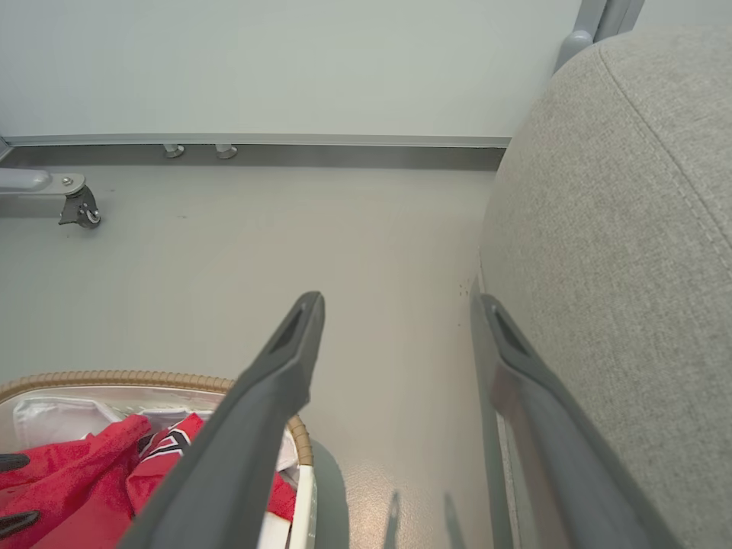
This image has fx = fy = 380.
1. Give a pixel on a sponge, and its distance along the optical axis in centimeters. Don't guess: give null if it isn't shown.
null
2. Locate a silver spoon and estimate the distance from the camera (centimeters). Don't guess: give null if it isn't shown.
null
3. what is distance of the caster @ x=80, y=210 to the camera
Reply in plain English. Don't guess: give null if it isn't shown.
Looks like 55.0 cm.
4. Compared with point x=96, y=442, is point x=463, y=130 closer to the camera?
No.
